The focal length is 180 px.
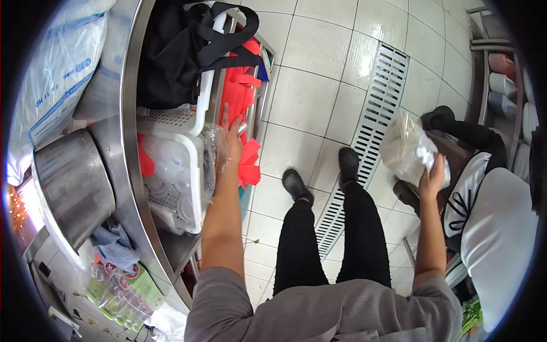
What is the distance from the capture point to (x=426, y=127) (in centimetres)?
64.9

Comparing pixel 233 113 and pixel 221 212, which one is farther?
pixel 233 113

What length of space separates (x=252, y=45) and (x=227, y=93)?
15.8cm

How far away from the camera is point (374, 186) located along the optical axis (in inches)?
36.08

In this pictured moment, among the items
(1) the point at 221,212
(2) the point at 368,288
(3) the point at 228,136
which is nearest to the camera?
(2) the point at 368,288

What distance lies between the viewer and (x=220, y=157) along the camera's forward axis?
421 mm

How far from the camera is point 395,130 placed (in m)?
0.42

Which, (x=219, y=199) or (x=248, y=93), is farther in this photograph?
(x=248, y=93)

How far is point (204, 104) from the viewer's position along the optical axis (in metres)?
0.23

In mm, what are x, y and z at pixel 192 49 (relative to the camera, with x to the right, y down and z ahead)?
(-116, -168, 177)

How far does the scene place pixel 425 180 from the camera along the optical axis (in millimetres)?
317

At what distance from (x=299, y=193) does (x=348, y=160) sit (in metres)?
0.33

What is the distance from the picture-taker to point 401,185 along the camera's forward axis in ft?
2.52

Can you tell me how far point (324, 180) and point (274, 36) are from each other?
0.82 metres

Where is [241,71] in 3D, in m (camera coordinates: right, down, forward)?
(-0.105, -0.292, 0.446)

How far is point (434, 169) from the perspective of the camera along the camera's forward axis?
0.974 ft

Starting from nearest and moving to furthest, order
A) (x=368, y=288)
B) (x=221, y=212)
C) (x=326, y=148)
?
(x=368, y=288) → (x=221, y=212) → (x=326, y=148)

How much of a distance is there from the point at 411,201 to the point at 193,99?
1061 mm

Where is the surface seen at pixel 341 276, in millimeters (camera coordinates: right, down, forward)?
(214, 353, 482)

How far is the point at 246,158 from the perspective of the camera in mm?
555

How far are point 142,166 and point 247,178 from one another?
0.35 m

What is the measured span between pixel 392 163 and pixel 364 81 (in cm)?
52.3

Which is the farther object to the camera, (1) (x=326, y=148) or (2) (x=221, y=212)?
(1) (x=326, y=148)
